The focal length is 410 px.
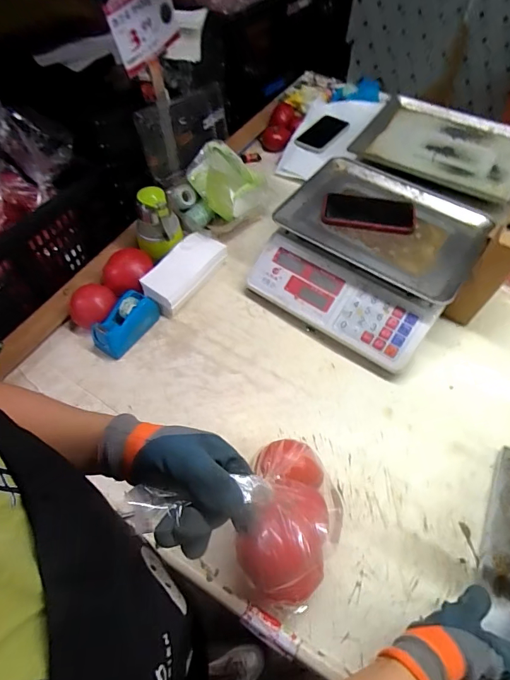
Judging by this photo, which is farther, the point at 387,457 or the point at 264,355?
the point at 264,355

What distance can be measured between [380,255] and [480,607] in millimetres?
496

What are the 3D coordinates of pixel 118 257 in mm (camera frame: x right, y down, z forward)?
(-243, -148, 728)

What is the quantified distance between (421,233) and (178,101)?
514mm

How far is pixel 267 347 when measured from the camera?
70.4 cm

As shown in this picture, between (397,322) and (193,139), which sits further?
(193,139)

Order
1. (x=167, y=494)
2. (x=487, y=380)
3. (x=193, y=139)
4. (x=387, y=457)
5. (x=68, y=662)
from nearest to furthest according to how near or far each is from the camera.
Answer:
(x=68, y=662) < (x=167, y=494) < (x=387, y=457) < (x=487, y=380) < (x=193, y=139)

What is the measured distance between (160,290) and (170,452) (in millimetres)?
430

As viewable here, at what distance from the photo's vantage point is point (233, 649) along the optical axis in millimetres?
1109

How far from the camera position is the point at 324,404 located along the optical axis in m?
0.65

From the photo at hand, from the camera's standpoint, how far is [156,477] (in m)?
0.33

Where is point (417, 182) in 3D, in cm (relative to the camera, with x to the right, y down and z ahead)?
(30.6, -29.6, 76.7)

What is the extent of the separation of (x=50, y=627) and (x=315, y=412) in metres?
0.47

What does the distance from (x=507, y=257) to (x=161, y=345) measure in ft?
1.77

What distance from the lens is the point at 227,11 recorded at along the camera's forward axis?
0.91m

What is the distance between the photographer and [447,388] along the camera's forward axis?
66.3cm

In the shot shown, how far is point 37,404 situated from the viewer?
392 mm

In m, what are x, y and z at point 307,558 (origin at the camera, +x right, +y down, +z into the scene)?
(0.052, 0.217, 0.405)

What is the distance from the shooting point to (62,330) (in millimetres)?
706

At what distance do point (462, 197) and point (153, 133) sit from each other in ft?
1.95

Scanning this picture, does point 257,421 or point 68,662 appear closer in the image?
point 68,662

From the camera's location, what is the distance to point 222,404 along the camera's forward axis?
64.1 cm

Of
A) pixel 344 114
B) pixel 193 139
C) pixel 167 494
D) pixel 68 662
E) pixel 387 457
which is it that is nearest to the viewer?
pixel 68 662
